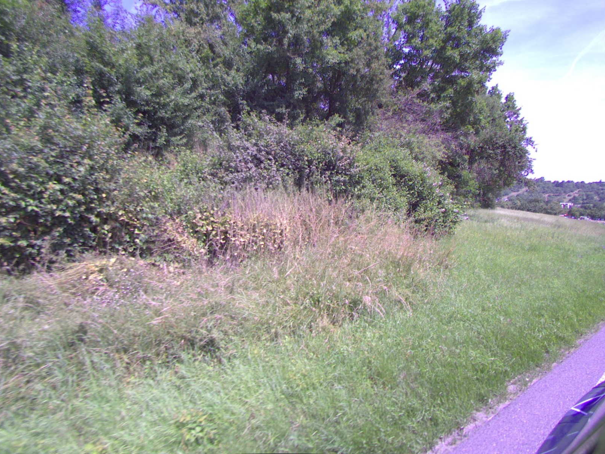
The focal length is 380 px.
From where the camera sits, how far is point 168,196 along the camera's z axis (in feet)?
20.6

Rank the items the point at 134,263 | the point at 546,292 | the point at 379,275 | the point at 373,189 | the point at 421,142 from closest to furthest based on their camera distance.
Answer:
the point at 134,263 → the point at 379,275 → the point at 546,292 → the point at 373,189 → the point at 421,142

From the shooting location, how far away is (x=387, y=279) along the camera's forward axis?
6.65 m

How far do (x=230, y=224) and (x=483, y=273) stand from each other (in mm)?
6015

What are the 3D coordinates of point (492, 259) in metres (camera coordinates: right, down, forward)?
(5.20, 0.85, 10.61)

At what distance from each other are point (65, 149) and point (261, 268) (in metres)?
3.26

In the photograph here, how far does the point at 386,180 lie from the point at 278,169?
11.3 feet

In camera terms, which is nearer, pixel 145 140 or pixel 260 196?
pixel 260 196

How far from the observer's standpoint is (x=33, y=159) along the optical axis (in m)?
5.04

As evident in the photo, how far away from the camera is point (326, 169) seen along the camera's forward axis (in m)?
8.86

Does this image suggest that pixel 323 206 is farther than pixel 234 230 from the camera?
Yes

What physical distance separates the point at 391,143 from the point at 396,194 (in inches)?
141

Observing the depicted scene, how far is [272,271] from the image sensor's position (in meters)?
5.95

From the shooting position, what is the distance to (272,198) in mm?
7665

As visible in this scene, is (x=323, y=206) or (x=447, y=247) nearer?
(x=323, y=206)

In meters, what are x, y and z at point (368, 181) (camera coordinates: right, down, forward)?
(1.68, -1.14, 9.73)

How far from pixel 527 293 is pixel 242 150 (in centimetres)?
616

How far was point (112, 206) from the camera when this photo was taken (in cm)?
550

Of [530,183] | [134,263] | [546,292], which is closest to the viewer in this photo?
[134,263]

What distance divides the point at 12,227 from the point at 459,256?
28.7 ft

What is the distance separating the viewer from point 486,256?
11.5 meters

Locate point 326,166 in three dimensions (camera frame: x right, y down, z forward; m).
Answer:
(0.56, -1.39, 9.02)

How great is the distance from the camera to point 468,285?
26.1 ft
